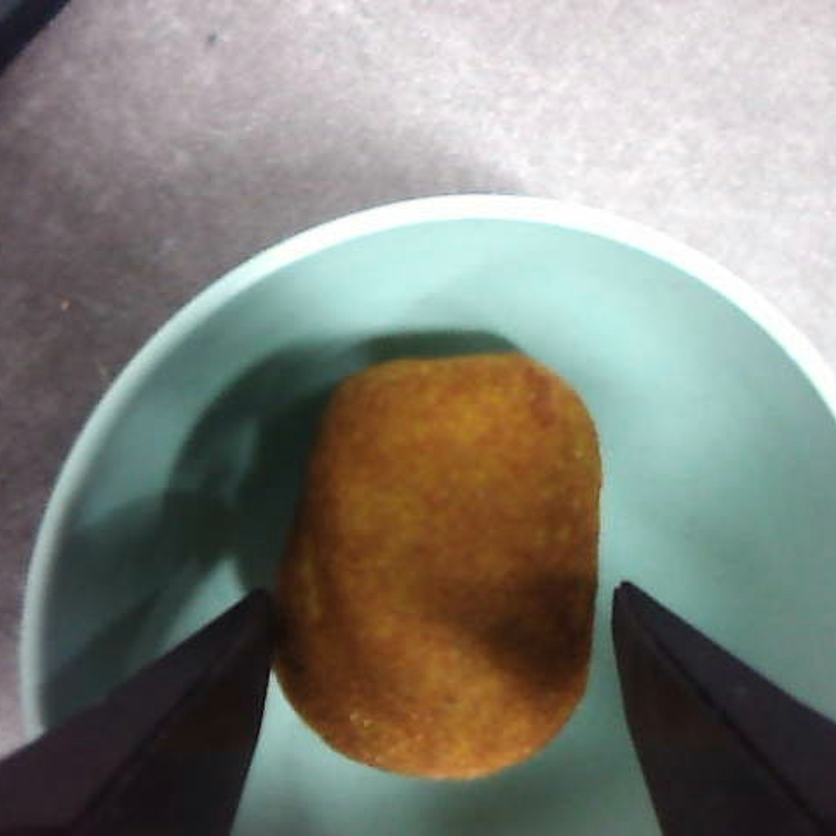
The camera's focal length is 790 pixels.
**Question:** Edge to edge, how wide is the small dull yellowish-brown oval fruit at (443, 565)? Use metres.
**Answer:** The small dull yellowish-brown oval fruit at (443, 565) is approximately 0.048 metres in width.

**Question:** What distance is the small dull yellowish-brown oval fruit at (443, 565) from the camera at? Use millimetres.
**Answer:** The camera is separated from the small dull yellowish-brown oval fruit at (443, 565) by 113 millimetres.

